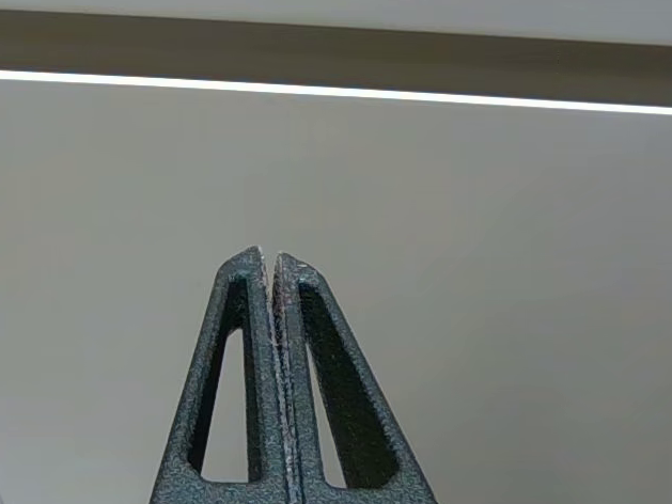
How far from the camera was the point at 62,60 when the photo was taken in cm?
20.8

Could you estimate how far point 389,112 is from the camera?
0.220 m

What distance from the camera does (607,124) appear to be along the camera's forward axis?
22.7 centimetres

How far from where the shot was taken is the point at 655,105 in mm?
229

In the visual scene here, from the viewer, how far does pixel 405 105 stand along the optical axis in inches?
8.63

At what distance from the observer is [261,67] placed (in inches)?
8.47

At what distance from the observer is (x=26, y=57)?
0.207 meters

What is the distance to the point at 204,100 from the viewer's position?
21.3cm

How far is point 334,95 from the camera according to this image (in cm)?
21.6
